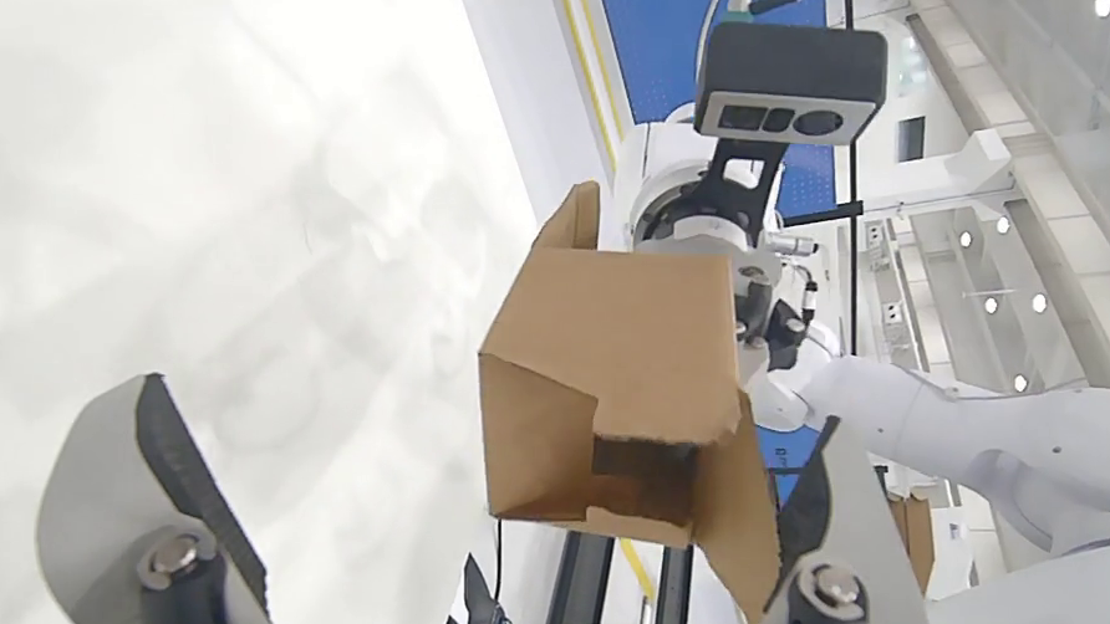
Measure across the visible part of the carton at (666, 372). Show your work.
True span ~ 11.4 cm
Opposite edges: (598, 534), (717, 255)
Span in pixels = sqrt((717 - 598)**2 + (534 - 255)**2) = 303 px
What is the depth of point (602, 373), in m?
0.185
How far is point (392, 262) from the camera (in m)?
0.444
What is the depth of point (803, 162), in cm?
279.5
